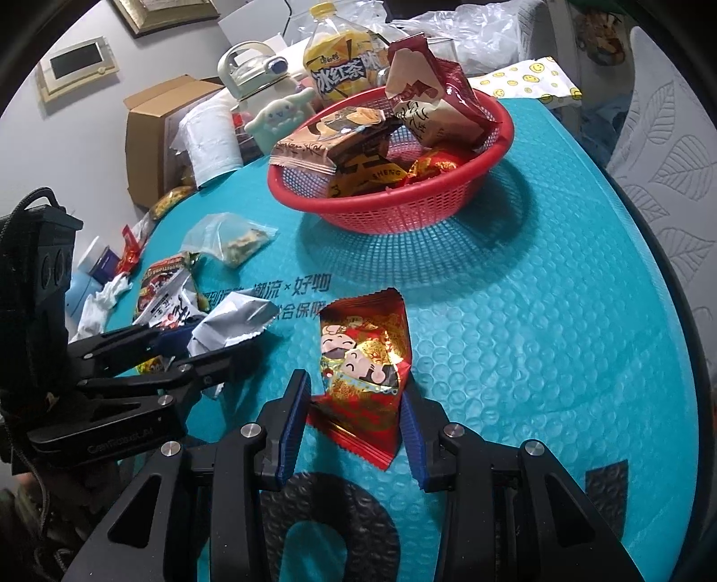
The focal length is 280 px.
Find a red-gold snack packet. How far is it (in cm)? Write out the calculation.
Pixel: (364, 332)
Opposite edges: (321, 372), (406, 380)
Size in pixels = sqrt((406 - 321)**2 + (380 - 372)**2) = 85 px
True size ~ 3.4 cm
Distance from the camera = focal length * true size / size in pixels = 280 * 3.4 / 85 = 11.2 cm
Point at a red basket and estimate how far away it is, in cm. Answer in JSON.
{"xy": [404, 213], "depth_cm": 14.3}
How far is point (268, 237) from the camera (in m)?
0.23
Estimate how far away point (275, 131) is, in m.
0.29
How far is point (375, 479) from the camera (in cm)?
10.6
